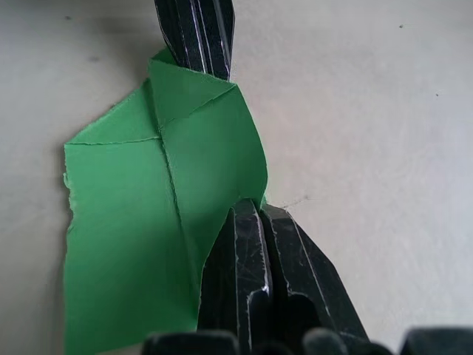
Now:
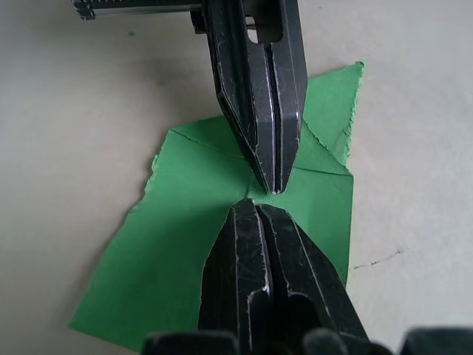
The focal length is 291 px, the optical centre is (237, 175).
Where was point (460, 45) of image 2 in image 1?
[373, 29]
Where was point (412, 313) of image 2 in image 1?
hidden
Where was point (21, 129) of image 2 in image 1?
out of view
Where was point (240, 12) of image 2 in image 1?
moved
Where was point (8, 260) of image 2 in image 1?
out of view
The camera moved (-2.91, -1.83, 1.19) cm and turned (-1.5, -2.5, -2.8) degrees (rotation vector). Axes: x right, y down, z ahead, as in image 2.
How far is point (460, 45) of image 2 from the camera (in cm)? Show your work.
Match in image 1: (373, 29)
Lens distortion: small
Corrected for the turn = (373, 29) rotated by (1.5, 2.5, 2.8) degrees = (398, 23)
Shift in x = 398 - 460 = -62 px
Pixels from centre = 398 - 237 = 161 px
Depth = (focal length * move right - pixels from centre * move ahead) / shift = (291 * (-2.91) - 161 * 1.19) / (-62) = (-846.81 - 191.59) / (-62) = -1038.4 / (-62) = 16.7 cm
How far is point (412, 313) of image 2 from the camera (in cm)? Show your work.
Match in image 1: hidden, so can't triangulate
Estimated depth ≈ 9.8 cm
